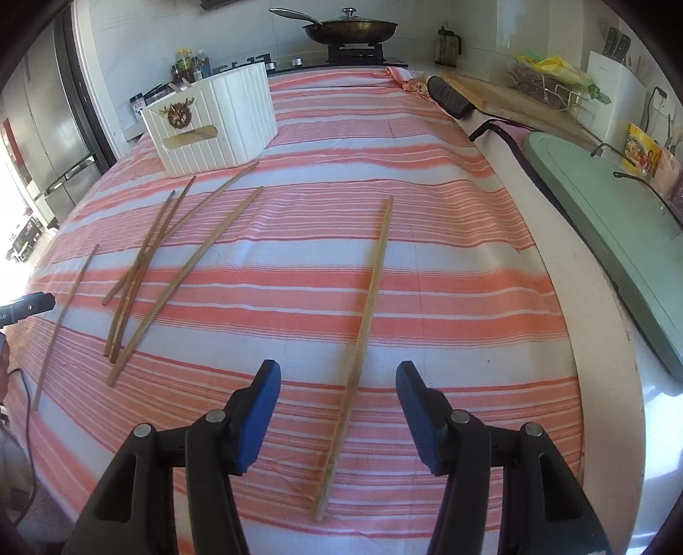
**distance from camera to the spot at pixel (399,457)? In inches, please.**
4.3

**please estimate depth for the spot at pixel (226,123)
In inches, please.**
9.4

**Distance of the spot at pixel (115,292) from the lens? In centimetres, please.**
18.8

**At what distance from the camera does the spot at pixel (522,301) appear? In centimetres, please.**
14.2

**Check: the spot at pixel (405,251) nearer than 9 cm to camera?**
Nope.

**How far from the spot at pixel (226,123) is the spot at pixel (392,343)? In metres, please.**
0.294

